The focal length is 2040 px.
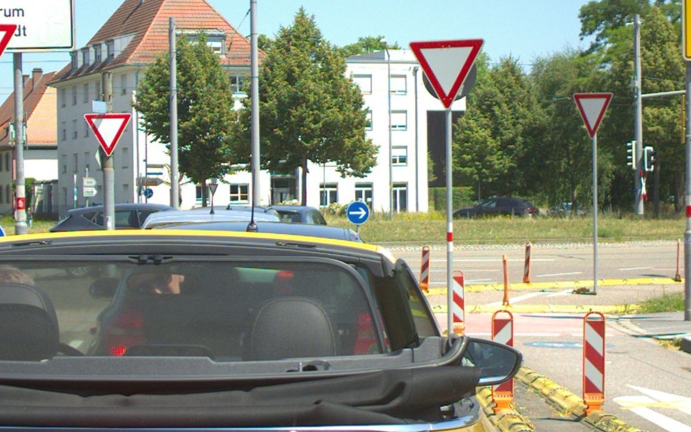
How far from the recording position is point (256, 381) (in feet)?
15.3

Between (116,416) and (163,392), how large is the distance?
133 mm

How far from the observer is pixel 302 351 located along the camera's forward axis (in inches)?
184

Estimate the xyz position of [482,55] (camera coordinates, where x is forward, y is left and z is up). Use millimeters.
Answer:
(21519, -1434, 1676)

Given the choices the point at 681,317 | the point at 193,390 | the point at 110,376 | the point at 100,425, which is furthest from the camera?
the point at 681,317

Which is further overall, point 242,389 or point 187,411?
point 242,389

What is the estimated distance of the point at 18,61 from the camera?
21.3m

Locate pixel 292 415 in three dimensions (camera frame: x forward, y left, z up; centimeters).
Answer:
(382, 10, -37)

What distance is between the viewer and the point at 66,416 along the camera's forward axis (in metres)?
3.74

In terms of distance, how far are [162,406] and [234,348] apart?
0.92 m

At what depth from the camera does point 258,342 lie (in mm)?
4647

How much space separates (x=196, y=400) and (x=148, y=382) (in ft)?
2.69

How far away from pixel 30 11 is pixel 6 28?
13.9 feet

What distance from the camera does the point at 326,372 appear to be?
4662 mm

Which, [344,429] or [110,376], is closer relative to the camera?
[344,429]

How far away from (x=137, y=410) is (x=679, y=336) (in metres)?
20.4

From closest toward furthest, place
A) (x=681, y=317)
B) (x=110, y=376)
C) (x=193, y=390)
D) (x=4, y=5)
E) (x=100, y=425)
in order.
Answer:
(x=100, y=425)
(x=193, y=390)
(x=110, y=376)
(x=4, y=5)
(x=681, y=317)

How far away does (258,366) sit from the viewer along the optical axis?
4.67 m

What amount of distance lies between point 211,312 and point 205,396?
84 cm

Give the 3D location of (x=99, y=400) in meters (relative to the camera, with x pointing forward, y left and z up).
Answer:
(3.79, 0.46, -0.34)

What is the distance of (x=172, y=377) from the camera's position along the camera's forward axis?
183 inches

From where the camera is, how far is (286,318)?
4.66m
